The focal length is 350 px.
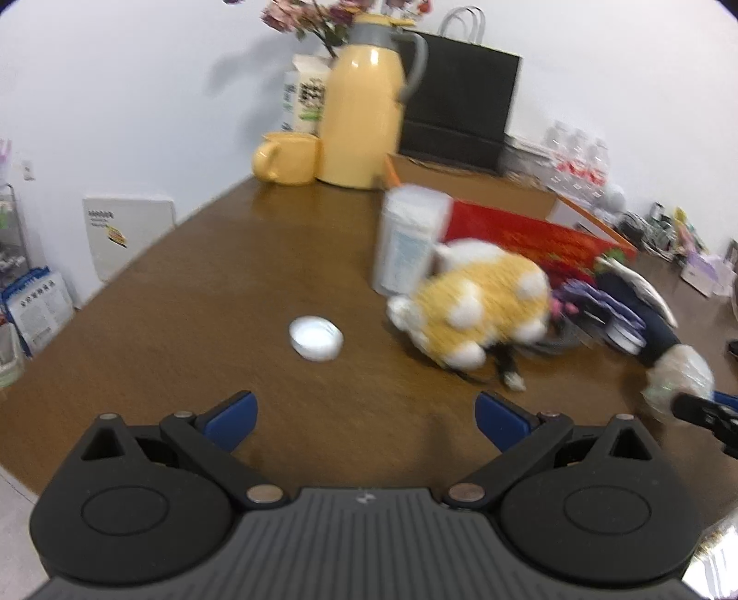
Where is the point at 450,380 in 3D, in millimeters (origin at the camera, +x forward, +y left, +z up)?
(214, -54, -46)

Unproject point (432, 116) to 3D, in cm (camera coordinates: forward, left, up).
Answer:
(60.5, -13.1, 38.4)

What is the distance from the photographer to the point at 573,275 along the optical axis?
0.983ft

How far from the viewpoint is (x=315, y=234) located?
37.3 centimetres

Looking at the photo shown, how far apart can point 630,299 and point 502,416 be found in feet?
0.90

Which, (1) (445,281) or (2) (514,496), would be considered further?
(1) (445,281)

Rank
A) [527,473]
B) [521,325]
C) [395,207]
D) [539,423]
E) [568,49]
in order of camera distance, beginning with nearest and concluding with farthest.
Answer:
[527,473], [539,423], [521,325], [395,207], [568,49]

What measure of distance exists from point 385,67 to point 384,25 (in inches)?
3.19

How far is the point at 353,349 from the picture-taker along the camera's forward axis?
0.23 meters

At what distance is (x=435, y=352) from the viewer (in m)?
0.21

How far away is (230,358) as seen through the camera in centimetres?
20.2

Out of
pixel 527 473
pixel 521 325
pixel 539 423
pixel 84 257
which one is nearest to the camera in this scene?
pixel 527 473

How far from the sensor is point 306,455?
157mm

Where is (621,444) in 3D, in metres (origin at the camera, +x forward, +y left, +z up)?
(0.074, -0.074, -0.039)

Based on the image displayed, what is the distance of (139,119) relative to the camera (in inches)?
27.97

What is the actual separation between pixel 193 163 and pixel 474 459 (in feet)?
3.09

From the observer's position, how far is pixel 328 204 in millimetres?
467

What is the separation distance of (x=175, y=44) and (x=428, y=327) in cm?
96.8

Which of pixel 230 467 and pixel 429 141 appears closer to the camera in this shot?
pixel 230 467

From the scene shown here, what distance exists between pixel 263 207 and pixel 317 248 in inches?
5.46

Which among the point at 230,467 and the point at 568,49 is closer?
the point at 230,467

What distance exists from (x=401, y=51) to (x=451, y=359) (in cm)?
63.2

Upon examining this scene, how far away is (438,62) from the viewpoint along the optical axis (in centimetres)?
54.4
